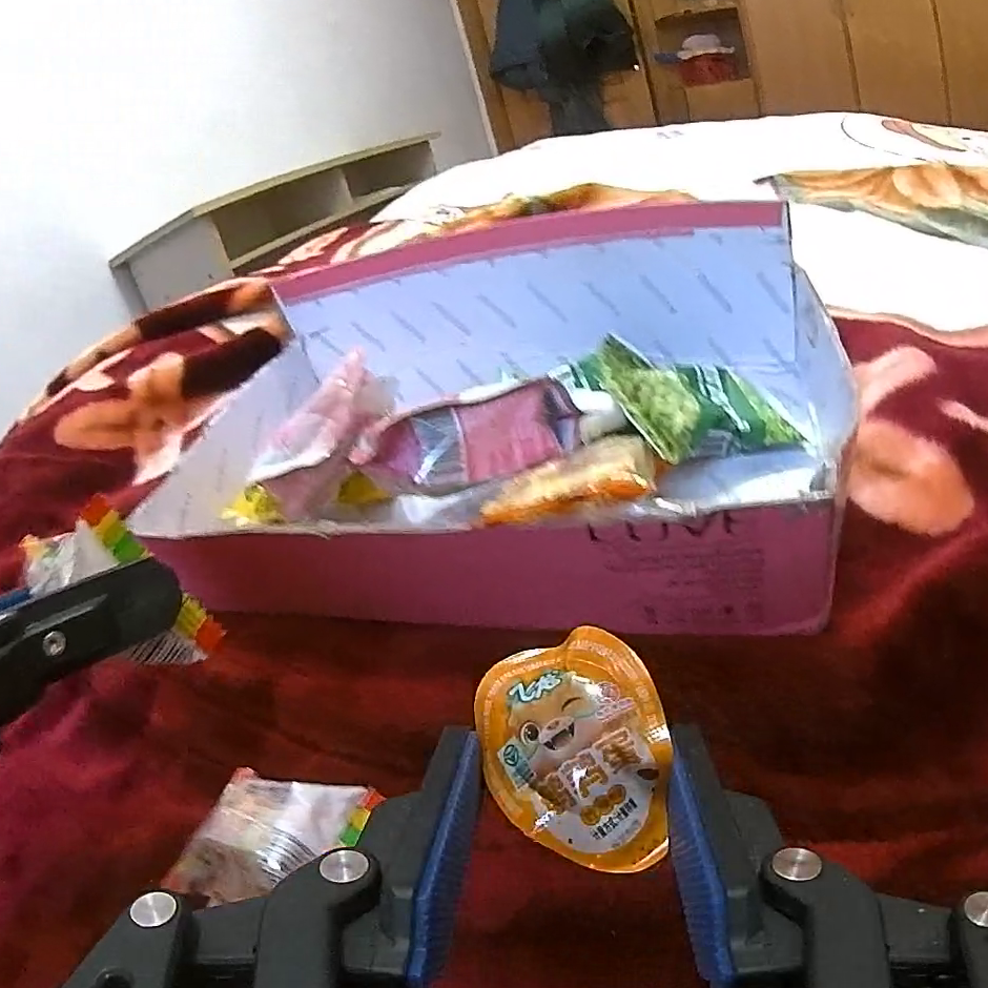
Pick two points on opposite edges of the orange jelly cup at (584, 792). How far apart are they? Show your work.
Real span ≈ 4.2 cm
Edges: (557, 647), (600, 872)
Apparent span = √((600 − 557)² + (872 − 647)²) = 229 px
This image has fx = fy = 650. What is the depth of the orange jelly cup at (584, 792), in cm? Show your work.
Depth = focal length × real span ÷ apparent span = 650 × 4.2 ÷ 229 = 11.9 cm
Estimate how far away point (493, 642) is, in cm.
20.1
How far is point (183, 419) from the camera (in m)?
0.418
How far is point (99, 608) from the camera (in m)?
0.111
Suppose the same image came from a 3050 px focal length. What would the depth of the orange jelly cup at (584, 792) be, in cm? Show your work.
Depth = focal length × real span ÷ apparent span = 3050 × 4.2 ÷ 229 = 55.9 cm
